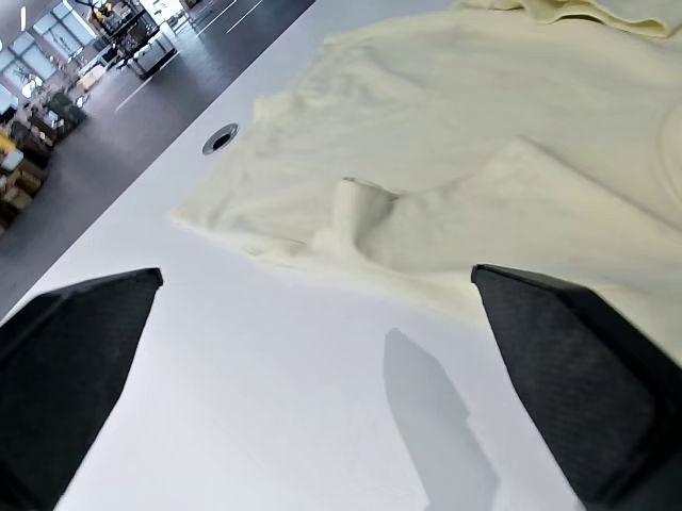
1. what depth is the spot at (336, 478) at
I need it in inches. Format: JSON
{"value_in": 6.2}
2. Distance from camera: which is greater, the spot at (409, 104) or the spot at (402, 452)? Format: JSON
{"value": "spot at (409, 104)"}
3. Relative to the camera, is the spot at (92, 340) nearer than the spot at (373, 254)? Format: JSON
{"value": true}
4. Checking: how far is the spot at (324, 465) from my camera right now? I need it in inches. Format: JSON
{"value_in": 6.5}
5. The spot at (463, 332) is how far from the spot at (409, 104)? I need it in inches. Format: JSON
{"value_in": 9.9}
